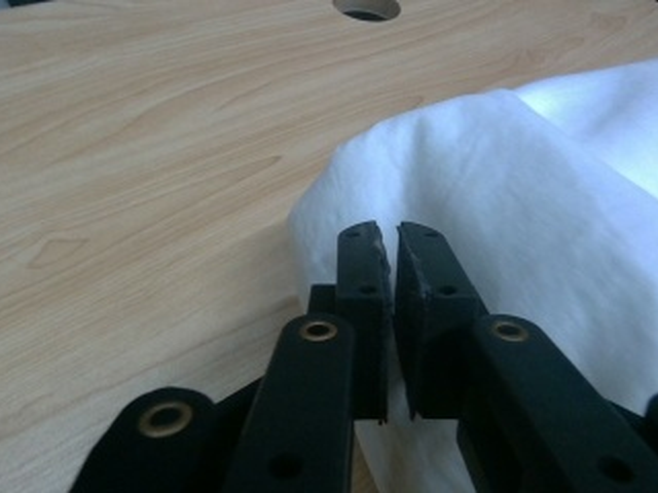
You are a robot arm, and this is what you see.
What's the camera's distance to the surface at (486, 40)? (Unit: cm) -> 30.7 cm
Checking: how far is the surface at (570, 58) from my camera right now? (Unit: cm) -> 30.2 cm
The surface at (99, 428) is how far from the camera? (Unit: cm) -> 14.1 cm
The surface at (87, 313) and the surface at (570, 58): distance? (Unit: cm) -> 32.9 cm
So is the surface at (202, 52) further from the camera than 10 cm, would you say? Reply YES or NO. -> YES
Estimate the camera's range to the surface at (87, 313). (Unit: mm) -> 164 mm
